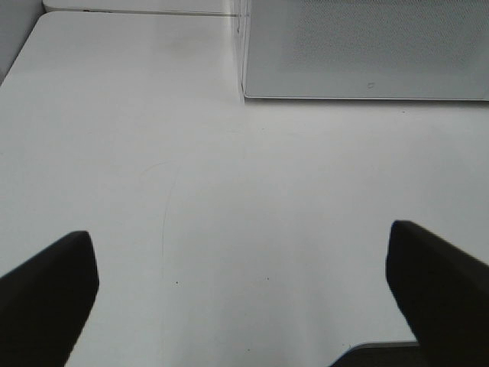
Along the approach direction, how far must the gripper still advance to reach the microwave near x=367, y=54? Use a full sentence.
The fingertips would draw even with the microwave near x=367, y=54 after a forward move of 0.409 metres.

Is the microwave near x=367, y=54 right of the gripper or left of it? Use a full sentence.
The lateral correction needed for the microwave near x=367, y=54 is to the right.

